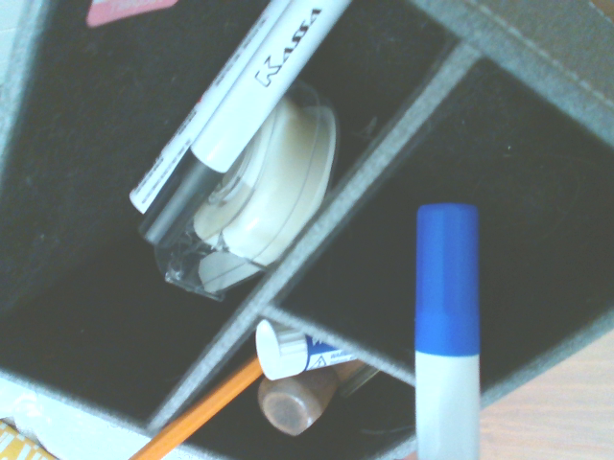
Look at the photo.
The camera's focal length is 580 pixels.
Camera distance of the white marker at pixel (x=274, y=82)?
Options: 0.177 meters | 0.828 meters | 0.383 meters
0.177 meters

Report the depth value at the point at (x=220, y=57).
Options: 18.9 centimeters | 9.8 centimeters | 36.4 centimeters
18.9 centimeters

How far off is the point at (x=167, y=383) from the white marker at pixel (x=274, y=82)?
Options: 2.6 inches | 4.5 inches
4.5 inches

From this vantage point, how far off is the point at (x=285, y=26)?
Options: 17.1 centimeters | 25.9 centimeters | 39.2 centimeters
17.1 centimeters

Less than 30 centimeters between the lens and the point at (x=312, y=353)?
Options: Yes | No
Yes

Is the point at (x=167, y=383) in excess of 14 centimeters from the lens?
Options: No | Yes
Yes

